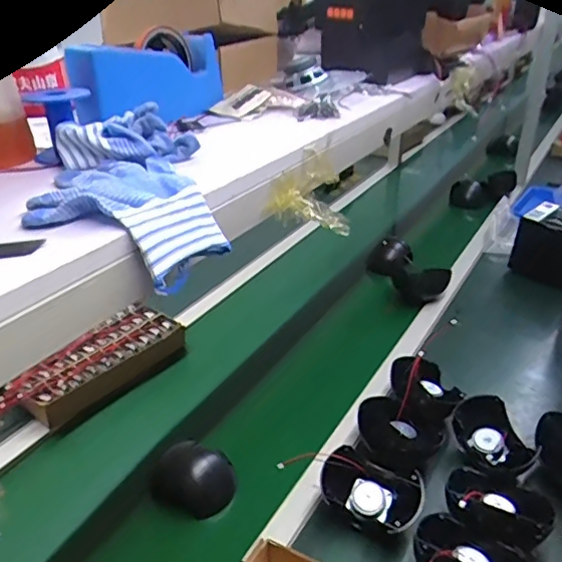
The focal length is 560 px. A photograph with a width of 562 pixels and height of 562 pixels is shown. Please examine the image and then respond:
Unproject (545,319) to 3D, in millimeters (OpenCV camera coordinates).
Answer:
(583, 85, 1237)

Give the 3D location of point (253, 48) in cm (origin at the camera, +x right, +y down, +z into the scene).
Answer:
(-4.4, -36.7, 88.6)

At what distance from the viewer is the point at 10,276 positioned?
0.343m

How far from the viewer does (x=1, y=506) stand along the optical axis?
2.714 feet

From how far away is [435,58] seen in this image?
0.939 m

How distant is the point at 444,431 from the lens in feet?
2.818

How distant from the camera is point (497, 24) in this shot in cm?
138.6

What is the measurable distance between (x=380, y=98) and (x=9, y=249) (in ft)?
2.021

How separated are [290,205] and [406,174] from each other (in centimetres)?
213.4

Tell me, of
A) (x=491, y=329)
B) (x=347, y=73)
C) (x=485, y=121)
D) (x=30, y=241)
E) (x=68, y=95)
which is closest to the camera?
(x=30, y=241)

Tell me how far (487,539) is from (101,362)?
67.5 cm

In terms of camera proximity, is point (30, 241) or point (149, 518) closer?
point (30, 241)

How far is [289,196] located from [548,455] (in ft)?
1.793

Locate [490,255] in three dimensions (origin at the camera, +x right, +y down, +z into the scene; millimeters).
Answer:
(523, -64, 1403)

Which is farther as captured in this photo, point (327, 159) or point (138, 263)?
point (327, 159)

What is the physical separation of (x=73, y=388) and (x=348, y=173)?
50.48 inches

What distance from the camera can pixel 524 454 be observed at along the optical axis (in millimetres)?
793

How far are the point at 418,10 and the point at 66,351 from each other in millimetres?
847

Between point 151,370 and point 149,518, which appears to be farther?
point 151,370

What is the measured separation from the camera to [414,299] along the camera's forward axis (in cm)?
130.0

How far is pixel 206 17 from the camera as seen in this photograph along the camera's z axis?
751 millimetres

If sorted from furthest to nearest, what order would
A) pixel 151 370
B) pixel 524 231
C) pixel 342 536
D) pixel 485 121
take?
pixel 485 121, pixel 524 231, pixel 151 370, pixel 342 536

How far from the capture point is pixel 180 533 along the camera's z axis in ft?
2.621
